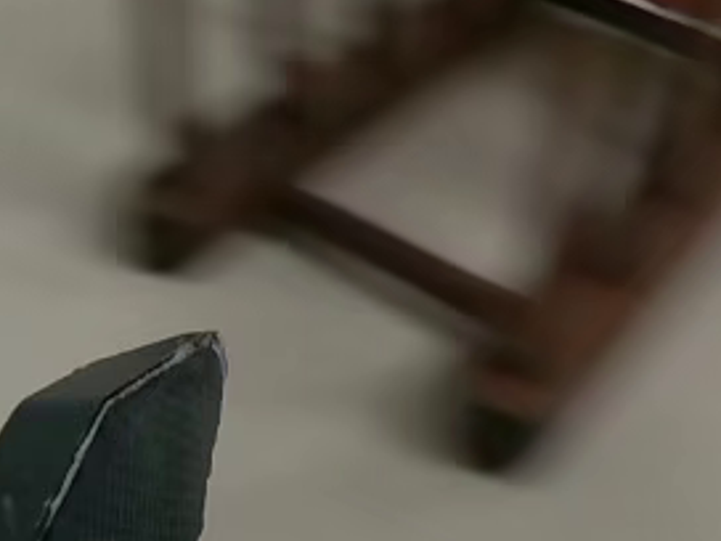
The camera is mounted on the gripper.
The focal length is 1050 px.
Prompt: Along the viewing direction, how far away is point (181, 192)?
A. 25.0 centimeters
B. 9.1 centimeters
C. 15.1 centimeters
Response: A. 25.0 centimeters

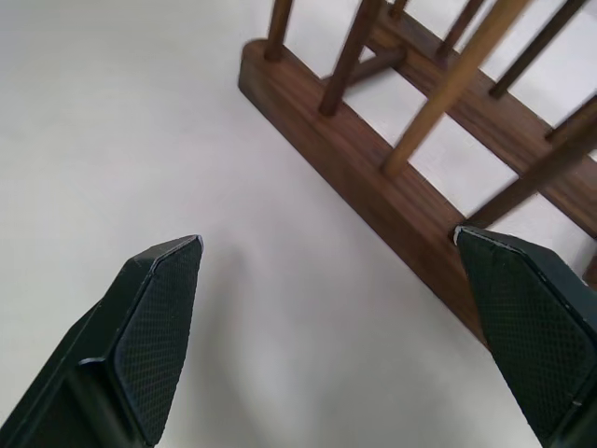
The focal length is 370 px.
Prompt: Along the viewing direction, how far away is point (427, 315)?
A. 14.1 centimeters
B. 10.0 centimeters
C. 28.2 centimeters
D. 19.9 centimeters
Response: A. 14.1 centimeters

